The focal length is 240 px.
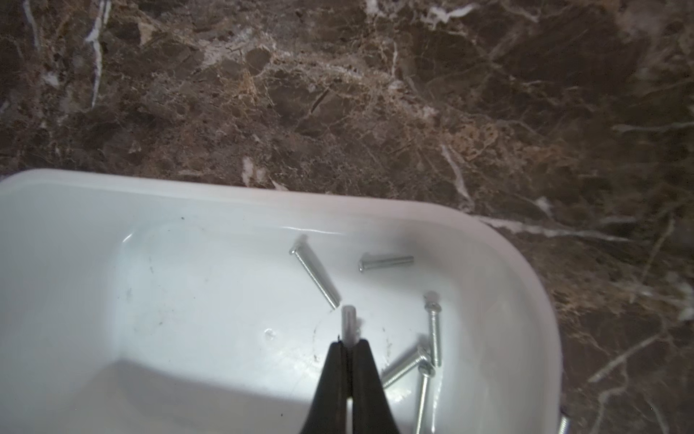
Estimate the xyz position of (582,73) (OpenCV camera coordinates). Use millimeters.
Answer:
(134, -76, 137)

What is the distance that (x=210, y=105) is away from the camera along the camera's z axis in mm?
164

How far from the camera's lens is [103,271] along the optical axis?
0.164 meters

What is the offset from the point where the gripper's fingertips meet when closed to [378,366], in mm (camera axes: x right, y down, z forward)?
(20, 34, 54)

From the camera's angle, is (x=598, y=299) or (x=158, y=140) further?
(x=158, y=140)

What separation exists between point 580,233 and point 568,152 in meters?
0.043

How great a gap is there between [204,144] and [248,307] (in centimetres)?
10.5

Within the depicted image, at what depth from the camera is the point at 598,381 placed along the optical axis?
136 mm

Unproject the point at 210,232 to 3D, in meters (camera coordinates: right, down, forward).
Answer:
(-0.089, 0.009, 0.162)

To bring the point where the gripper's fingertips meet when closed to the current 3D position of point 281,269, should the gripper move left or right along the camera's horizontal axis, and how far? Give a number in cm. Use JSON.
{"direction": "left", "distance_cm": 4.1}

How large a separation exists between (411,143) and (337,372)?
121 millimetres

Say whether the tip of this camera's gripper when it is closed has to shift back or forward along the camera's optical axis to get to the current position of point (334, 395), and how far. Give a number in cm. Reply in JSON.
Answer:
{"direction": "back", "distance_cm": 2.7}

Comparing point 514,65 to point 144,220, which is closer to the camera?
point 514,65

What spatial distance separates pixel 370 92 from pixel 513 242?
0.390ft

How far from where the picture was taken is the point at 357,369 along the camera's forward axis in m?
0.078

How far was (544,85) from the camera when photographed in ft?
0.458

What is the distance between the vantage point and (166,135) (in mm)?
168

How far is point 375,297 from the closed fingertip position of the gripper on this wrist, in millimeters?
58

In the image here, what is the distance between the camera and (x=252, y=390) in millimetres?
158

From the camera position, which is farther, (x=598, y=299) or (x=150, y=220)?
(x=150, y=220)

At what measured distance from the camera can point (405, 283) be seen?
0.148m

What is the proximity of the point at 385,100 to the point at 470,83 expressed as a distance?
5.0 centimetres

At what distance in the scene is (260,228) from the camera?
158 mm

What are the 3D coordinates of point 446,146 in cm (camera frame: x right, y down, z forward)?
(6.1, -4.0, 14.6)
